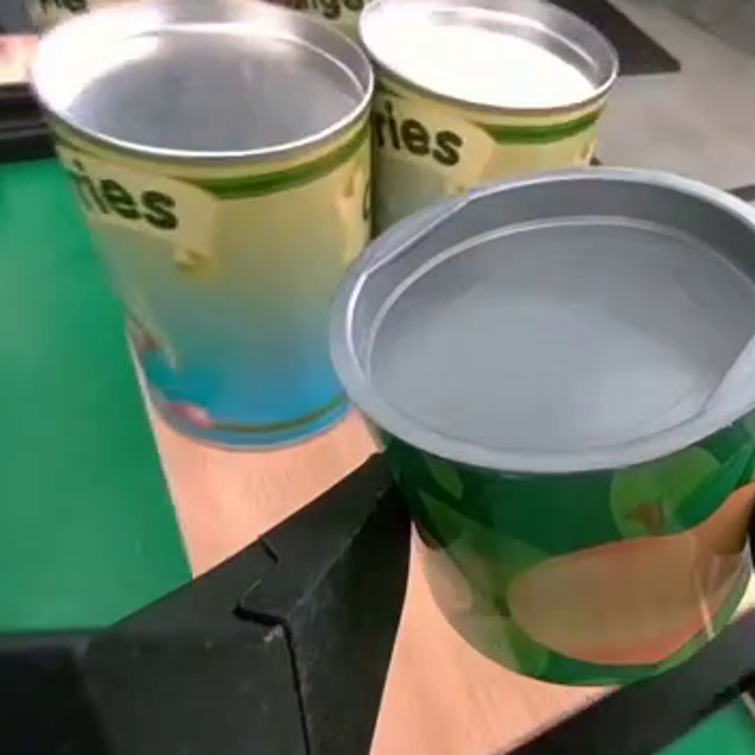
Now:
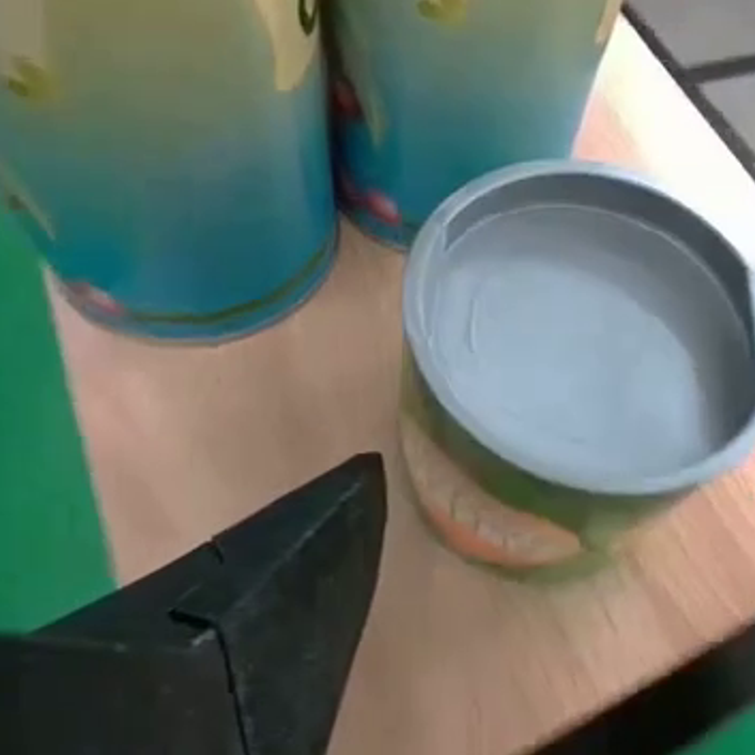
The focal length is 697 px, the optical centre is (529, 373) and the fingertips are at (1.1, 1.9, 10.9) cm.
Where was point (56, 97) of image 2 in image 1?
[210, 272]
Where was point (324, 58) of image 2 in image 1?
[370, 237]
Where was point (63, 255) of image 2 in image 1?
[180, 381]
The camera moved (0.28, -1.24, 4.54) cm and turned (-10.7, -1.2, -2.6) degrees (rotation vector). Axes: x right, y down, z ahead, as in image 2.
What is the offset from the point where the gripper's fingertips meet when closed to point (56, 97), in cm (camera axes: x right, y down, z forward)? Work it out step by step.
Match in image 1: (210, 272)
Lens distortion: small
With the camera's turn undone = (210, 272) rotated by (10.7, 1.2, 2.6) degrees = (221, 120)
Disparity in x = 221 - 56 = 165 px
Pixels from centre = 221 - 529 = -308 px
Depth = (focal length * move right - pixels from centre * move ahead) / disparity = (697 * 0.28 - (-308) * 4.54) / 165 = (195.16 - (-1398.32)) / 165 = 1593.48 / 165 = 9.7 cm
Right of the camera = (x - centre x) * depth / focal length = (56 - 529) * 9.7 / 697 = -6.6 cm
Down from the camera = (y - centre y) * depth / focal length = (97 - 373) * 9.7 / 697 = -3.8 cm
From the fingertips = (right, down, depth) - fingertips = (-6.6, -3.8, 9.7) - (1.1, 1.9, 10.9) = (-7.7, -5.7, -1.2) cm
If I closed now, would that point be between the fingertips? no
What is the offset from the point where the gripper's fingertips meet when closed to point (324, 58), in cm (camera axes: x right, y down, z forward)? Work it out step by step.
Match in image 1: (370, 237)
Lens distortion: small
With the camera's turn undone = (370, 237) rotated by (10.7, 1.2, 2.6) degrees = (386, 89)
Disparity in x = 386 - 324 = 62 px
Pixels from centre = 386 - 529 = -143 px
Depth = (focal length * move right - pixels from centre * move ahead) / disparity = (697 * 0.28 - (-143) * 4.54) / 62 = (195.16 - (-649.22)) / 62 = 844.38 / 62 = 13.6 cm
Right of the camera = (x - centre x) * depth / focal length = (324 - 529) * 13.6 / 697 = -4.0 cm
Down from the camera = (y - centre y) * depth / focal length = (58 - 373) * 13.6 / 697 = -6.1 cm
From the fingertips = (right, down, depth) - fingertips = (-4.0, -6.1, 13.6) - (1.1, 1.9, 10.9) = (-5.1, -8.0, 2.7) cm
If I closed now, would that point be between the fingertips? no
